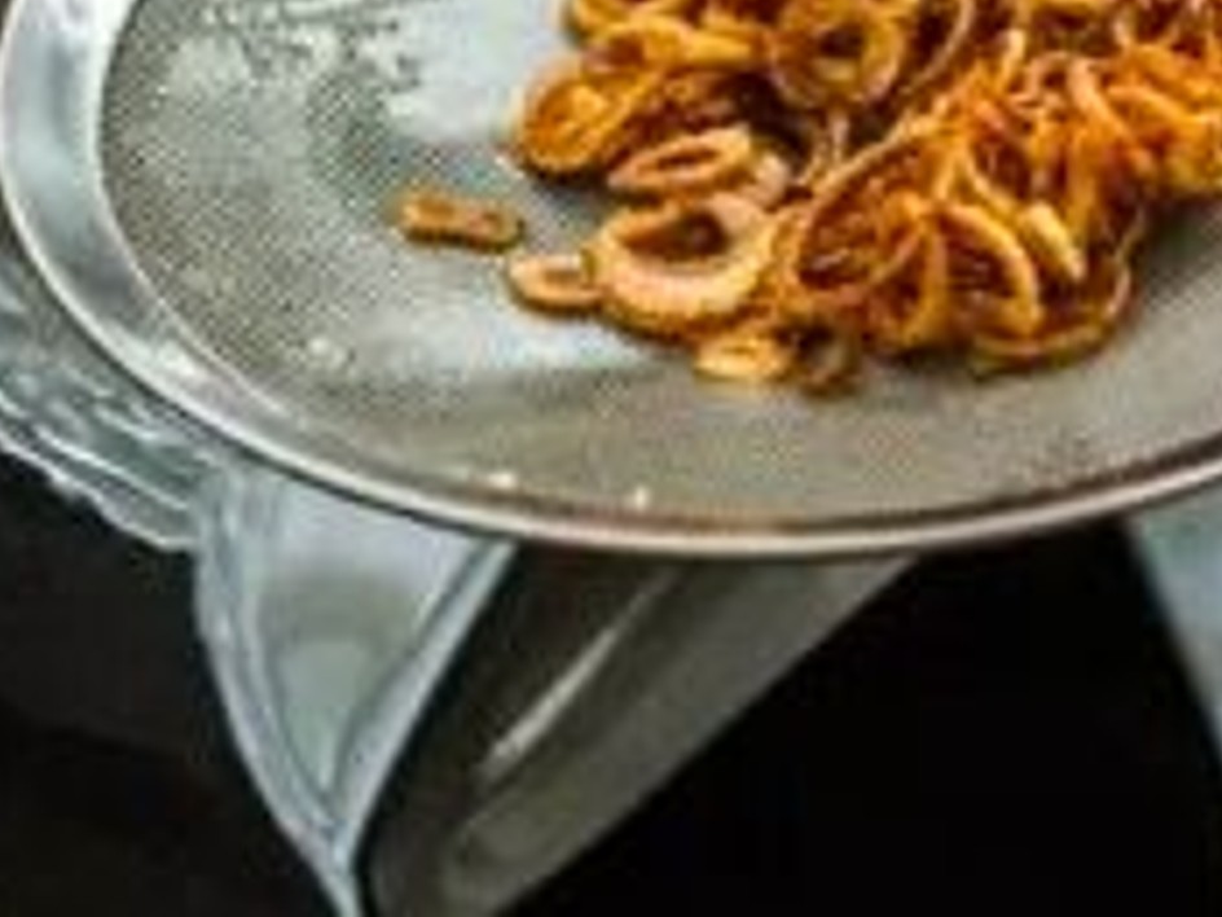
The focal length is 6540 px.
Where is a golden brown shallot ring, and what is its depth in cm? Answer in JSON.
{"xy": [682, 262], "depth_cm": 68.1}
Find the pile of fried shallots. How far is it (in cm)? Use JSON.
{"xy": [915, 74], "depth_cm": 69.6}
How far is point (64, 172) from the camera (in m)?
0.70
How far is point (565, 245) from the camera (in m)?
0.70
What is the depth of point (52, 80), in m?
0.71
